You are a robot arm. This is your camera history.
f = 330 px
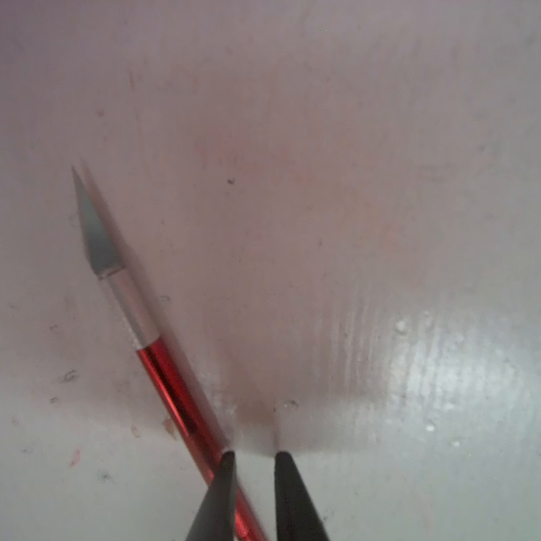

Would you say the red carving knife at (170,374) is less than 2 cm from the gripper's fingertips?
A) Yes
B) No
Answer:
B)
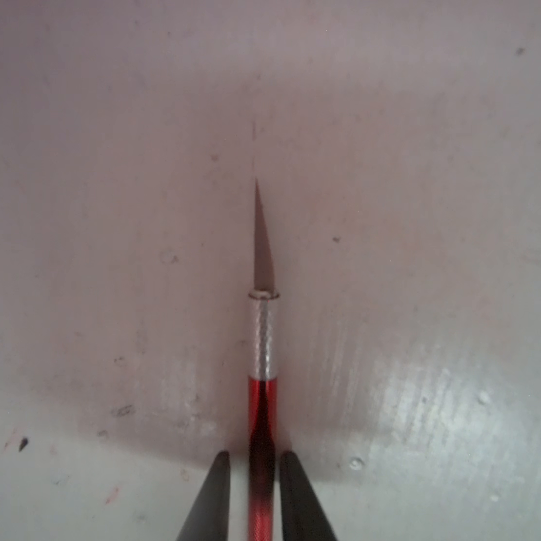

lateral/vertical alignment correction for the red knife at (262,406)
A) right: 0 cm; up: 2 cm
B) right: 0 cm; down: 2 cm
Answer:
A)
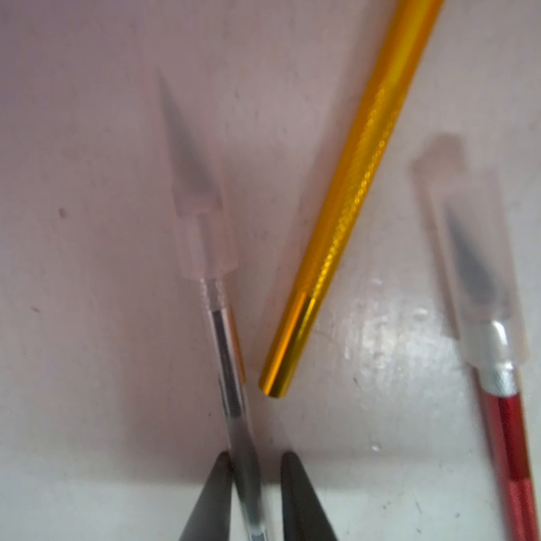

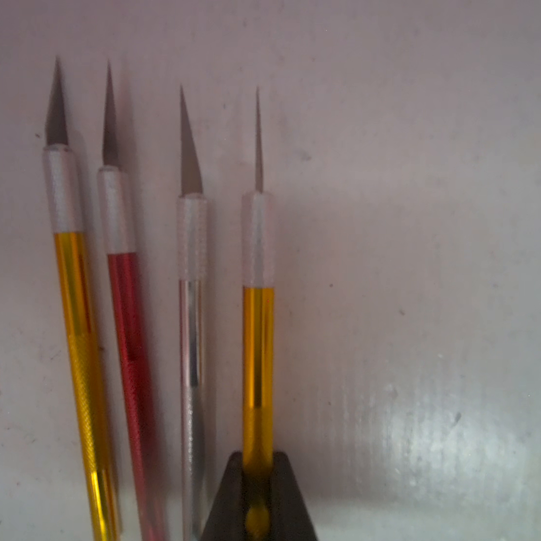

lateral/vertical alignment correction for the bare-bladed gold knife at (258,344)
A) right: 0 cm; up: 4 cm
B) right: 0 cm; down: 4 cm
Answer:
A)
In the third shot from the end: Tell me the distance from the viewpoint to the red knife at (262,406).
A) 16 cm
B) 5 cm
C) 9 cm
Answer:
C)
